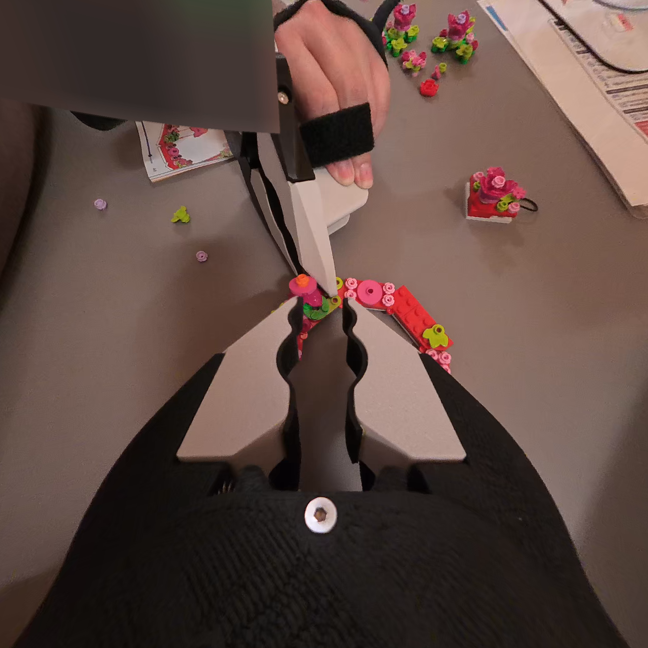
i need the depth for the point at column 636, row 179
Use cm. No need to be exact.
21cm or so.

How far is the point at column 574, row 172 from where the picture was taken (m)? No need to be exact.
0.22m, roughly.

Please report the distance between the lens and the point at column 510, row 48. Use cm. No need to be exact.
27cm from the camera.

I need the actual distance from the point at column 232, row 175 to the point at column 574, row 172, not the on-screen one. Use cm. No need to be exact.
approx 28cm

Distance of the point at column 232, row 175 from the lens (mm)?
About 225mm from the camera.

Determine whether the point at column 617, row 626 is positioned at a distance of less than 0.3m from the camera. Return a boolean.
True

